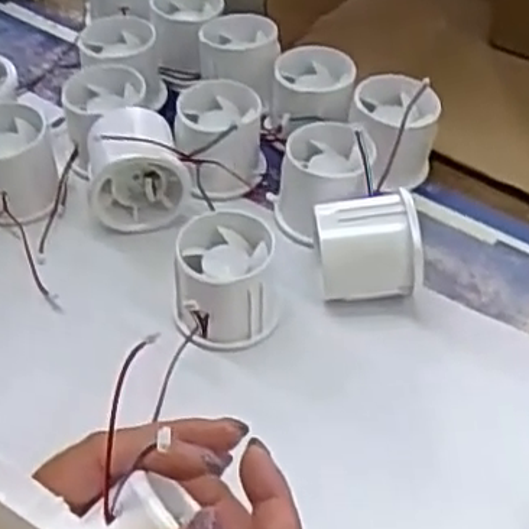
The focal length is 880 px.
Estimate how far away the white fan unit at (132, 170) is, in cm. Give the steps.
Endpoints: (138, 107), (138, 232)
Physical size ~ 7.2 cm
Apparent size = 232 - 107 = 125 px
Distance from the camera = focal length * physical size / apparent size = 880 * 7.2 / 125 = 50.7 cm
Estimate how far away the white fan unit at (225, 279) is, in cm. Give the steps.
Endpoints: (226, 208), (225, 350)
Physical size ~ 7.4 cm
Apparent size = sqrt((226 - 225)**2 + (350 - 208)**2) = 142 px
Distance from the camera = focal length * physical size / apparent size = 880 * 7.4 / 142 = 45.9 cm
